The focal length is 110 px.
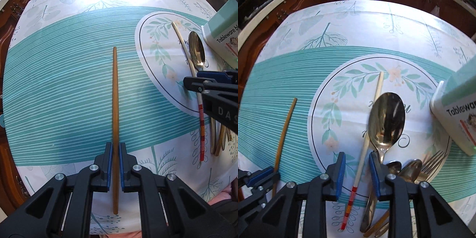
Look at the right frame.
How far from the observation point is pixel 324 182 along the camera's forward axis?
2.66 inches

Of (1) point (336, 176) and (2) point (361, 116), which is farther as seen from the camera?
(2) point (361, 116)

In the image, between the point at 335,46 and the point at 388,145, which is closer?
the point at 388,145

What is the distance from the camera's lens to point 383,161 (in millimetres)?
118

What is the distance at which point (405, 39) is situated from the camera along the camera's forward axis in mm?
139

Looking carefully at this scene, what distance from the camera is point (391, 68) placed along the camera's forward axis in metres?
0.132

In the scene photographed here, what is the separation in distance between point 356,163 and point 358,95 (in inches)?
3.13

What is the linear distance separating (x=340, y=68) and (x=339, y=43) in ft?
0.171

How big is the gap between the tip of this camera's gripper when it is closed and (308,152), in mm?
62

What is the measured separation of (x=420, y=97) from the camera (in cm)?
12.3

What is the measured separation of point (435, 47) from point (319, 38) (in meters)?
0.207

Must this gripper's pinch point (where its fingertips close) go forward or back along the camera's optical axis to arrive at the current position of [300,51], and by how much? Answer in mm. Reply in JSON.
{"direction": "forward", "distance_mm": 27}

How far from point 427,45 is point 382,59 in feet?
0.332

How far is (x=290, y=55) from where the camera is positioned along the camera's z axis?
15.5 centimetres

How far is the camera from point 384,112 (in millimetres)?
118

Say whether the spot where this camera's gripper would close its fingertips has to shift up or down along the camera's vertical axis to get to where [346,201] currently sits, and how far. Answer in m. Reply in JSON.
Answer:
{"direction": "down", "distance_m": 0.061}

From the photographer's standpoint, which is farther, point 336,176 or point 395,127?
point 395,127

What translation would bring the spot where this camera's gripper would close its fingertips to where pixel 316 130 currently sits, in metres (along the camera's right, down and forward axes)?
(-0.051, -0.030, 0.003)

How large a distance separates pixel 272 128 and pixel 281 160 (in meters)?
0.052

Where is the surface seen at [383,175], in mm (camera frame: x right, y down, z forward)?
(20, 44, 78)

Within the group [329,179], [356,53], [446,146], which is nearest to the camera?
[329,179]

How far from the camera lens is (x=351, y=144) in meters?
0.123

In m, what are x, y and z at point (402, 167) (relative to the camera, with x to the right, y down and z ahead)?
(0.052, 0.055, 0.114)

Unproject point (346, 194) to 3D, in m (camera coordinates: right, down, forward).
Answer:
(-0.014, 0.093, 0.116)

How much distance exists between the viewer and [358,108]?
12.8 centimetres

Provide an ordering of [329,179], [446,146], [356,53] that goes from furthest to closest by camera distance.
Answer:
[356,53], [446,146], [329,179]

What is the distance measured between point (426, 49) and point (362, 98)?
0.143 m
